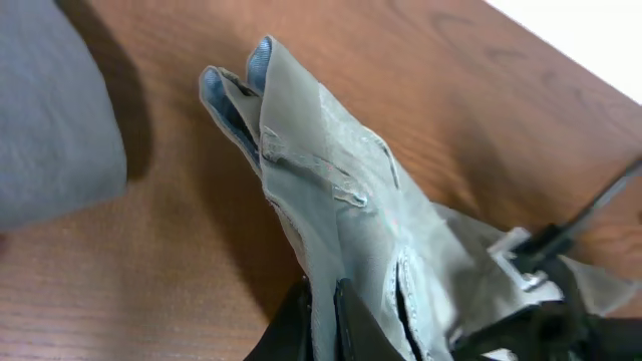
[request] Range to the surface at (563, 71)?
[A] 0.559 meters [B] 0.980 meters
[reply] [A]
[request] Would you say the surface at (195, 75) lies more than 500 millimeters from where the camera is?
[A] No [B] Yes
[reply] [A]
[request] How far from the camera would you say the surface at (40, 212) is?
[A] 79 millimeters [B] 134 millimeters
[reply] [B]
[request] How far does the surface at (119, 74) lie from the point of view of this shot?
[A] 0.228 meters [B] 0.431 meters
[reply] [A]
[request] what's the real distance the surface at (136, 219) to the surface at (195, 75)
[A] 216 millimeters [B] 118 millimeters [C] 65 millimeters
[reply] [B]
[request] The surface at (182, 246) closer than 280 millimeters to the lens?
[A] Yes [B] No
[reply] [A]
